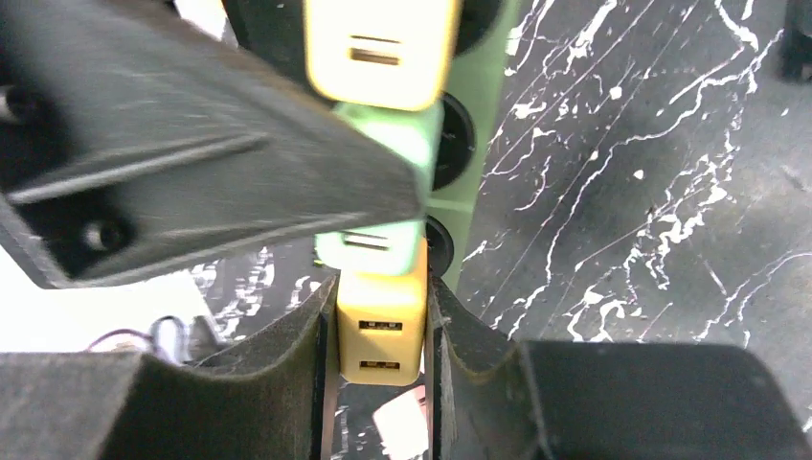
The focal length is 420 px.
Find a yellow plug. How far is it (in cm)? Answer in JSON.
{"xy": [381, 301], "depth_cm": 11.6}
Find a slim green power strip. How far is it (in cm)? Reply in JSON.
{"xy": [371, 249], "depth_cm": 10.6}
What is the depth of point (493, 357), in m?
0.07
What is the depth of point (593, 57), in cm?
24.1
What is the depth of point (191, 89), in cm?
8.0
